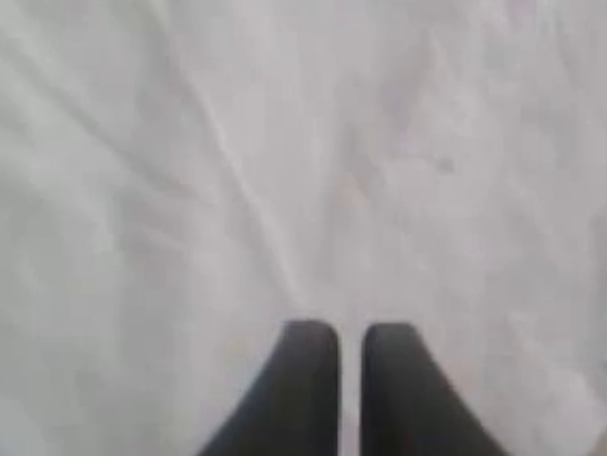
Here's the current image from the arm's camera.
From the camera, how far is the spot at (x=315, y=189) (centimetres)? 25.8
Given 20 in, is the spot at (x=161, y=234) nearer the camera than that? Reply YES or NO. YES
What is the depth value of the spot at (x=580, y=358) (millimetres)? 299
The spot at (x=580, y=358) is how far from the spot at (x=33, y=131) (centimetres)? 16.5
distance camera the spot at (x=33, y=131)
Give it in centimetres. 22.6
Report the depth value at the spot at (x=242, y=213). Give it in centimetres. 25.0
